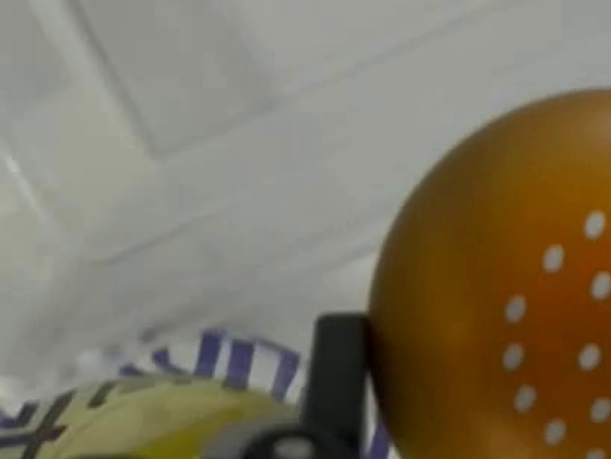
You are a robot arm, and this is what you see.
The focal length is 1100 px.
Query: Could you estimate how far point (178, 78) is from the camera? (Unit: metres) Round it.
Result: about 0.31 metres
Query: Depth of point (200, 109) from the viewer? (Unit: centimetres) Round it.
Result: about 31 centimetres
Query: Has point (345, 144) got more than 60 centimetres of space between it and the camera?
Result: no
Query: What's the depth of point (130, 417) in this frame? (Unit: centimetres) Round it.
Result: about 33 centimetres
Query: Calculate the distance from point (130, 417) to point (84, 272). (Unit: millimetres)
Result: about 45 millimetres
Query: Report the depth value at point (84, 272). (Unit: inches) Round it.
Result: about 13 inches
